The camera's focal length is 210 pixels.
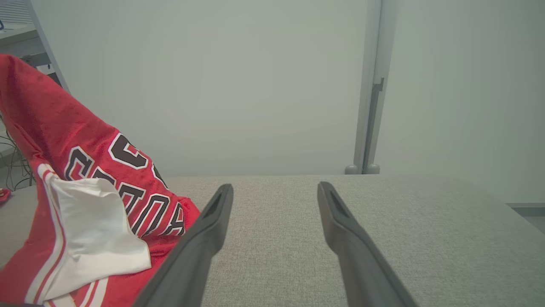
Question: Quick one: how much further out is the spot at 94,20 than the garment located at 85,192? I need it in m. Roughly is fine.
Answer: 0.36m

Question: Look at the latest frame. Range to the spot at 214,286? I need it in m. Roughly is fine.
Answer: 0.21m

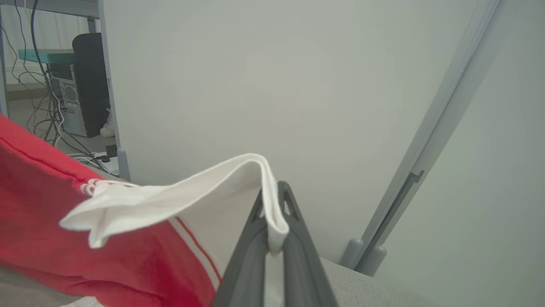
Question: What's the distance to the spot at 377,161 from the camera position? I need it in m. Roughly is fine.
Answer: 0.53m

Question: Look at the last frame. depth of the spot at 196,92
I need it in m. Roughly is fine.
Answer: 0.61m

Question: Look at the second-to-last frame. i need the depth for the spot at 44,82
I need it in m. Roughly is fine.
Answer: 0.19m

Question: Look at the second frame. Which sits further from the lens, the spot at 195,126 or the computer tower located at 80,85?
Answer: The computer tower located at 80,85

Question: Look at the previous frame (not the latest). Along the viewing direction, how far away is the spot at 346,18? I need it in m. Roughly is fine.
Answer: 0.52m

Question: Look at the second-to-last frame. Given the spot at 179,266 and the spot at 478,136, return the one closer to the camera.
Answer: The spot at 179,266

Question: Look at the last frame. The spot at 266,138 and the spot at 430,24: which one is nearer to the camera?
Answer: The spot at 430,24

